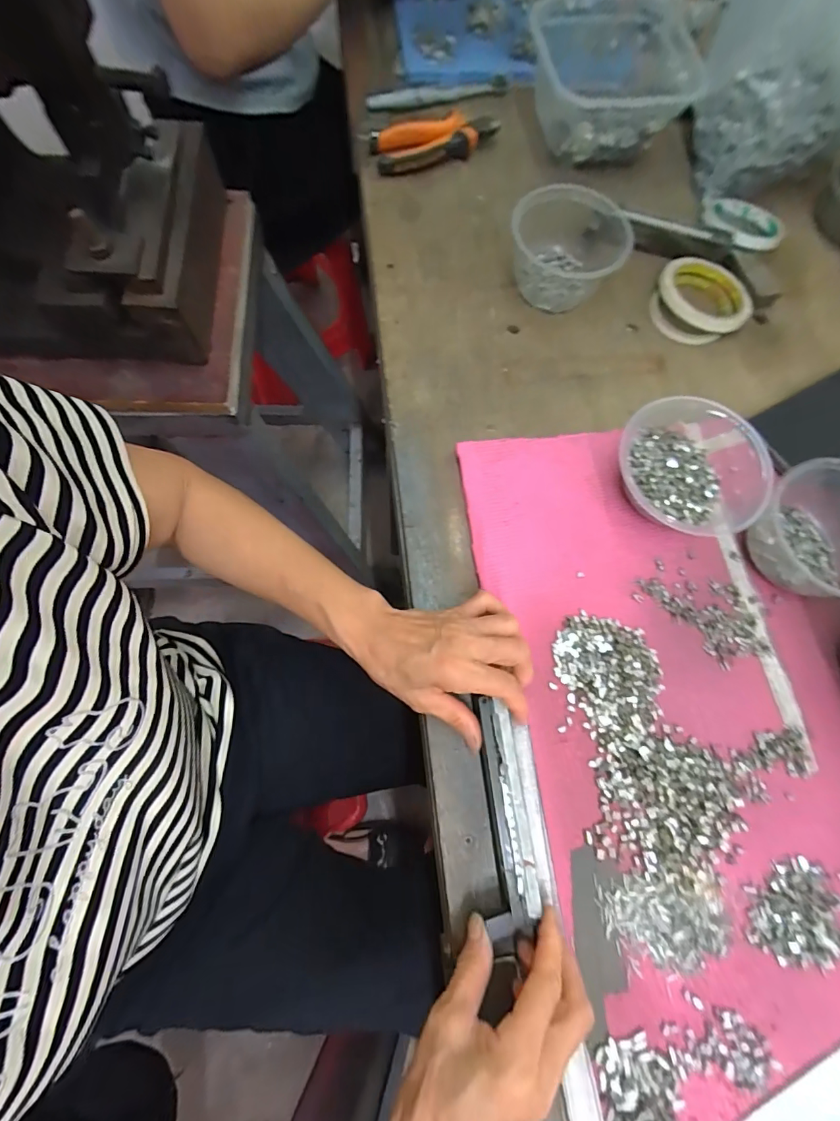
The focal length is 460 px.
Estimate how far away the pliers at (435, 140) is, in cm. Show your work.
Edges: (370, 151), (500, 126)
True size across the view ~ 15.3 cm
Size in pixels = sqrt((500 - 370)**2 + (151 - 126)**2) = 132 px
Depth = focal length * true size / size in pixels = 460 * 15.3 / 132 = 53.3 cm
